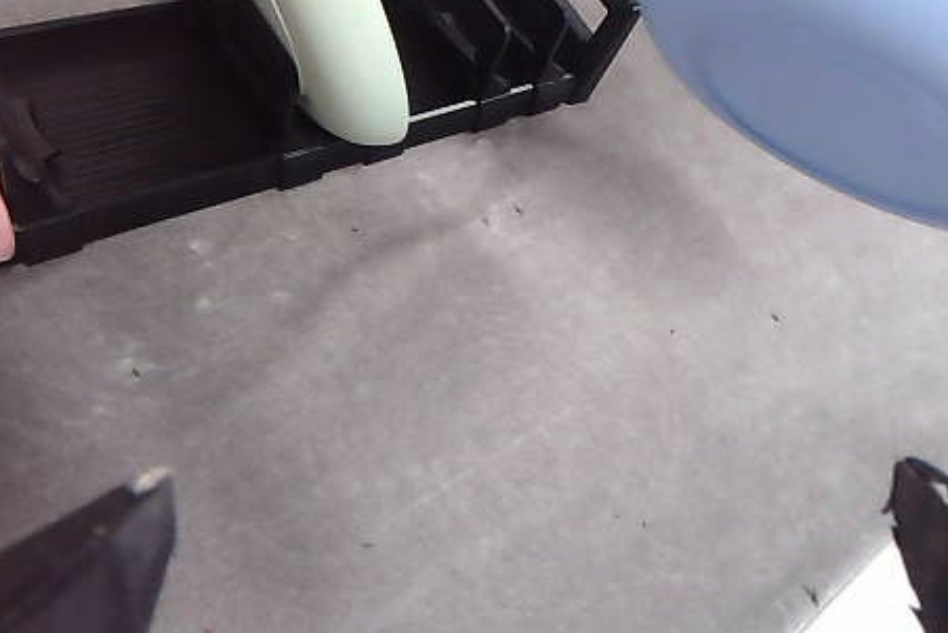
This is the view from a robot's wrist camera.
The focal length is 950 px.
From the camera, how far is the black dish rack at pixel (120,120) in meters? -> 0.457 meters.
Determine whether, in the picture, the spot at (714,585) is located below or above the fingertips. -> Below.
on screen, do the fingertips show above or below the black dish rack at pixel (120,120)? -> Below.
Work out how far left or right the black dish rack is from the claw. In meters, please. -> Left by 0.198 meters.
